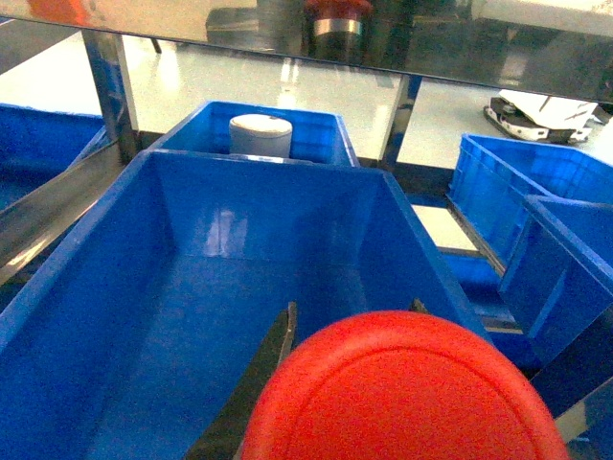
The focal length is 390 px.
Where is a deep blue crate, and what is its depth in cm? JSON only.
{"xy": [320, 138], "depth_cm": 94.6}
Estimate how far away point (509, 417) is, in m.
0.063
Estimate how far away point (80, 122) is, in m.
1.036
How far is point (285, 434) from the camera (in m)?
0.065
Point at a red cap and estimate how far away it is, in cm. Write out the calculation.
Position in the image: (386, 383)
Edges: (267, 385), (530, 385)
Size in pixels = 530 - 267 = 263 px
Actual size: about 4.9 cm
Depth = focal length * actual size / size in pixels = 390 * 4.9 / 263 = 7.3 cm
